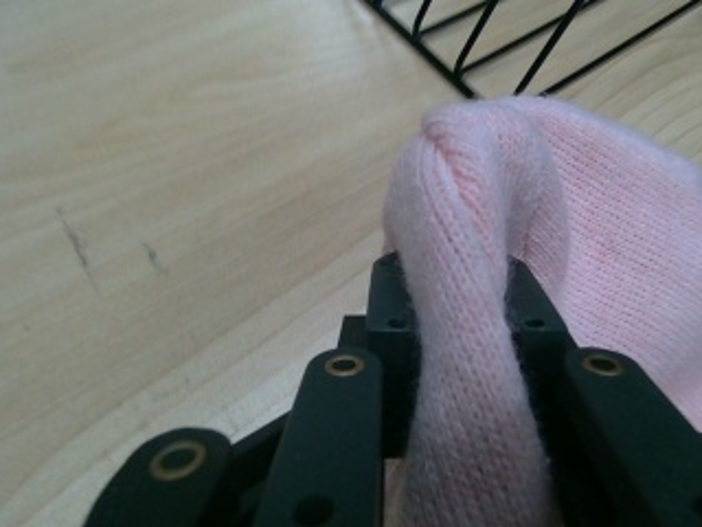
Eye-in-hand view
The z-distance from the camera to the spot at pixel <687, 88> is 21.8 centimeters.
The spot at pixel <615, 312> and the spot at pixel <321, 227> differ in depth, and the closer of them is the spot at pixel <615, 312>.
The estimated depth of the spot at pixel <102, 471> from the camera is 15.1 centimeters.
The spot at pixel <417, 389> lies at roughly 8.3 centimeters from the camera.
Comparing the spot at pixel <380, 45> and the spot at pixel <450, 185>, the more distant object is the spot at pixel <380, 45>.
Measured point to point, the spot at pixel <615, 312> and the spot at pixel <380, 45> are 16.6 centimeters apart.
The distance of the spot at pixel <687, 88> from the spot at pixel <321, 227> is about 19.3 centimeters.
